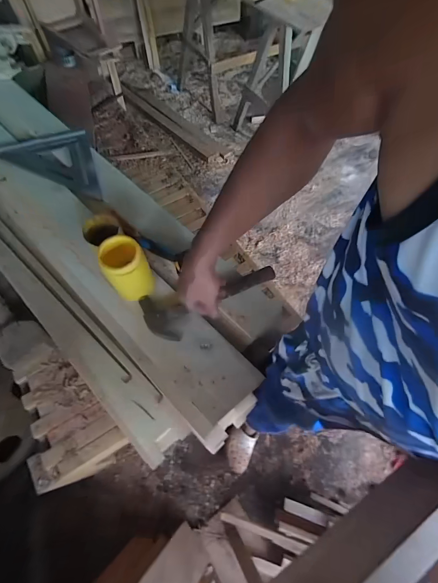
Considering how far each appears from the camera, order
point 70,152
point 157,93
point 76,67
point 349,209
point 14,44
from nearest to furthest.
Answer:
point 70,152
point 14,44
point 76,67
point 349,209
point 157,93

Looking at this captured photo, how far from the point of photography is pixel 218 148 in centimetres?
206.9

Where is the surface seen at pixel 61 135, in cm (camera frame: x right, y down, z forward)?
(-50.8, -50.4, 91.1)

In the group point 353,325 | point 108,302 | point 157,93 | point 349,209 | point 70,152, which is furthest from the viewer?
point 157,93

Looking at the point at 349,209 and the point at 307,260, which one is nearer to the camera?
the point at 307,260

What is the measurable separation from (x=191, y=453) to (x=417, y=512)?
2.952 feet

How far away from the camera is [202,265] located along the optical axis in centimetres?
43.5

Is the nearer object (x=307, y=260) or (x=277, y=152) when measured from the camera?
(x=277, y=152)

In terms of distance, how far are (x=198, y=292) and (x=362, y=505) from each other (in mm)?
441

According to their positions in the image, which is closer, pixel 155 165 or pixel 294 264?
pixel 155 165

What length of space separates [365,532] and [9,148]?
129.5 cm

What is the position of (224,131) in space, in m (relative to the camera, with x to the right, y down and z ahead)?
(0.040, -1.176, 2.087)

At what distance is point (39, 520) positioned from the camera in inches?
44.48

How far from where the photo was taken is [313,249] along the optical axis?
1.642m

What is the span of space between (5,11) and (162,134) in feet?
3.033

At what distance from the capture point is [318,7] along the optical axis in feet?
3.810

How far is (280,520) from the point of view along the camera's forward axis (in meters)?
0.968

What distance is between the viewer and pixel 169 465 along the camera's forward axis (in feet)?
3.621

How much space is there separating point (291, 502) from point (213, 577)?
0.373 meters

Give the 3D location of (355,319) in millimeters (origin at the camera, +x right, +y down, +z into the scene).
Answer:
(143, 30, 289)

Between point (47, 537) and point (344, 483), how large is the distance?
1.247 metres

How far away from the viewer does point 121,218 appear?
785mm

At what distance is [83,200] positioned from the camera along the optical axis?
811 millimetres
